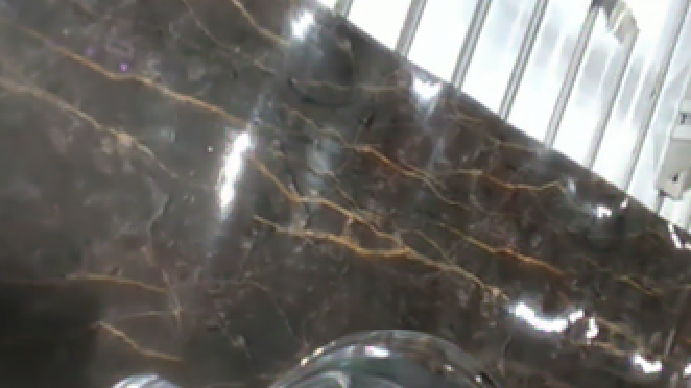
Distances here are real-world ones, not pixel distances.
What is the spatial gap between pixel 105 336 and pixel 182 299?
38mm

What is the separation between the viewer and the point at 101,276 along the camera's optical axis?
375mm

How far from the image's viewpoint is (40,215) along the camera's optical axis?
13.95 inches

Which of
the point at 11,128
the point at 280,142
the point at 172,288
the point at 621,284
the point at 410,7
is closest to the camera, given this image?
the point at 11,128

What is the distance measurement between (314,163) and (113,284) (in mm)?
112

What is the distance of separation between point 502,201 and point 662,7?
186 mm

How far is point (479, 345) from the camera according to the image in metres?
0.541

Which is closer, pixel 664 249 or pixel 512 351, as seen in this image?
pixel 512 351

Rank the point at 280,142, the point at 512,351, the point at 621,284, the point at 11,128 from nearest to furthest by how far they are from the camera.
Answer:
the point at 11,128, the point at 280,142, the point at 512,351, the point at 621,284

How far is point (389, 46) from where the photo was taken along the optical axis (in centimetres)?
45.9

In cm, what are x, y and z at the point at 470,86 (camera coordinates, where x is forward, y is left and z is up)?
(50.7, -6.7, 5.7)

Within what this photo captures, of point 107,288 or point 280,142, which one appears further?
point 280,142

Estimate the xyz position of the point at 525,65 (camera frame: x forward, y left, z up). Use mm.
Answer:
(534, -100, 72)

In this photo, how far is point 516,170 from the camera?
0.540 m

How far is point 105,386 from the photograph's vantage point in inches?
15.13

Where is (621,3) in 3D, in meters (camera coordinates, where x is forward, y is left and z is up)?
(0.578, -0.165, 0.115)

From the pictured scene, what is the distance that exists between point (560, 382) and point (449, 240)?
15.3cm

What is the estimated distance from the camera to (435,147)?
0.492 m

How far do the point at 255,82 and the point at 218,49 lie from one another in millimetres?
24

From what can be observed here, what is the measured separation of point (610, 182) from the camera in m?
0.604

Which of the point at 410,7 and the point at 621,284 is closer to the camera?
the point at 410,7

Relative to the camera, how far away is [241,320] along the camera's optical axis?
0.425 metres

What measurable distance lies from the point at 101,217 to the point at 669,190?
0.421 meters
